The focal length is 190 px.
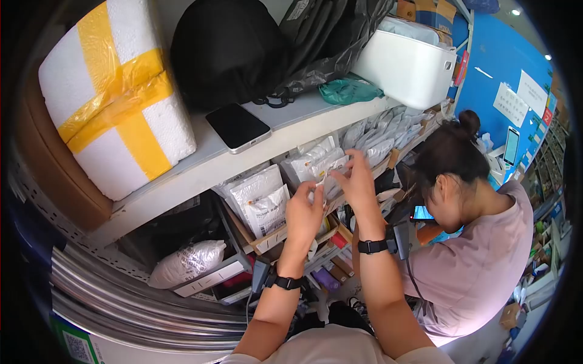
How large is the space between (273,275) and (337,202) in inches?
9.62

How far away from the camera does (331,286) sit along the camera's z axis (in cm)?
116.6

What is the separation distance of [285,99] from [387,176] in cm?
61.3

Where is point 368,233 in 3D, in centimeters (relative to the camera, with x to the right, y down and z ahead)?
(14.2, 10.4, 32.0)

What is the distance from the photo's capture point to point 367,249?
1.027 ft

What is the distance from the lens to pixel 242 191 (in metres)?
0.376

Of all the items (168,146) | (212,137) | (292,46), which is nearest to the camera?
(168,146)

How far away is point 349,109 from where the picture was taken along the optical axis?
1.108 feet

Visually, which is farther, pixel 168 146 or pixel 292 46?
pixel 292 46

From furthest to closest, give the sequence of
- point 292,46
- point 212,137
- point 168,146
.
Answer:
point 292,46
point 212,137
point 168,146

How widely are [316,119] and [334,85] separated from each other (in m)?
0.071

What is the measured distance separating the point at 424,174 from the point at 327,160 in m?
0.250

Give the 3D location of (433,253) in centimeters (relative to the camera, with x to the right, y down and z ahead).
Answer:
(27.1, 14.4, 26.2)

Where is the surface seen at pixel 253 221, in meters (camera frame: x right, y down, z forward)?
(-0.082, 0.090, 0.382)

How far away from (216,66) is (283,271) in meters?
0.394

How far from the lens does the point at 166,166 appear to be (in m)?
0.233

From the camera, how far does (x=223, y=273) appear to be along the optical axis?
0.364 m

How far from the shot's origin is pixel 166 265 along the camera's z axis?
0.286 metres

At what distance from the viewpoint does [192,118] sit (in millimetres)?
320

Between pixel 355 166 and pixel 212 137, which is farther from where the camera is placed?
pixel 355 166

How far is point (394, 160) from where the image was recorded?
565 millimetres

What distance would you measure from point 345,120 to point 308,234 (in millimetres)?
232
